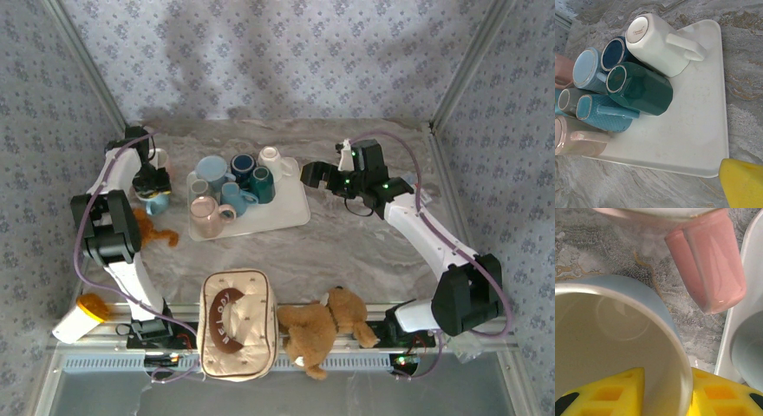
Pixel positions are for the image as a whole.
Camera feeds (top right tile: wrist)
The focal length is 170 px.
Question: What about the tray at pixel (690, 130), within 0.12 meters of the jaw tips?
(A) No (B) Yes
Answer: (A) No

